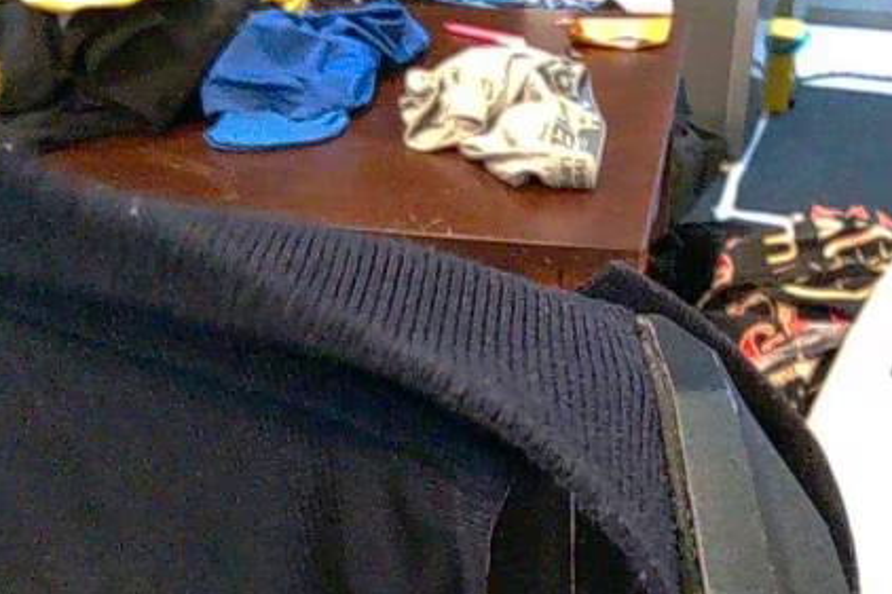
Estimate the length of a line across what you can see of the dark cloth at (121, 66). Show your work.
True span ≈ 10.1 cm
Endpoints: (118, 10), (126, 132)
Span in pixels = sqrt((126 - 118)^2 + (132 - 10)^2) = 122 px
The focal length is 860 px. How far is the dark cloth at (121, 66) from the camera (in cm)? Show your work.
Distance = focal length * true span / span in pixels = 860 * 10.1 / 122 = 71.2 cm
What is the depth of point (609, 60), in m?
0.937
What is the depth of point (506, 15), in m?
1.105
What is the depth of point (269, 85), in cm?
76.1
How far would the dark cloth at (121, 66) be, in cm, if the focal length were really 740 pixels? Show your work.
Distance = focal length * true span / span in pixels = 740 * 10.1 / 122 = 61.3 cm
